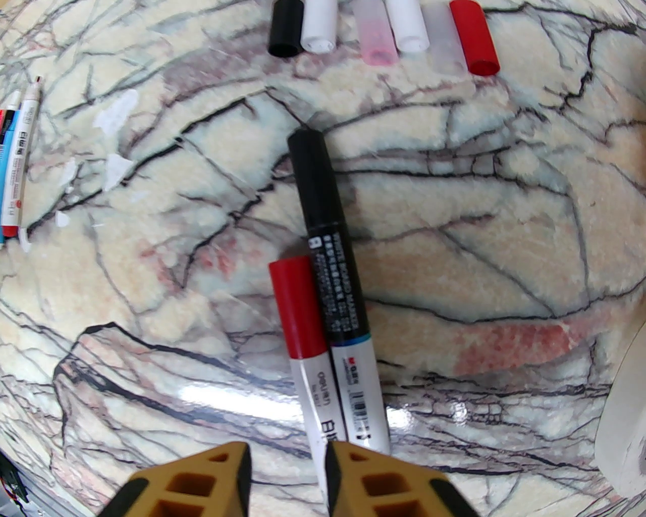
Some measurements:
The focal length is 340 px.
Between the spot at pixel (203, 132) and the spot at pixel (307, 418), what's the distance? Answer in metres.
Approx. 0.134 metres

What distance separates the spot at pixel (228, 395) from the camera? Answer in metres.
Approx. 0.149 metres

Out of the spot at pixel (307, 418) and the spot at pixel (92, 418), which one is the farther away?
The spot at pixel (92, 418)

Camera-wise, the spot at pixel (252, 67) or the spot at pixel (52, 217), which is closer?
The spot at pixel (252, 67)

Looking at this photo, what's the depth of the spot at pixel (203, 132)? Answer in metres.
Approx. 0.147 metres

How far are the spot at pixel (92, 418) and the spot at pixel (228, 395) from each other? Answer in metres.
Approx. 0.115 metres

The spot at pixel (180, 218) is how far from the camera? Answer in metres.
Approx. 0.152 metres

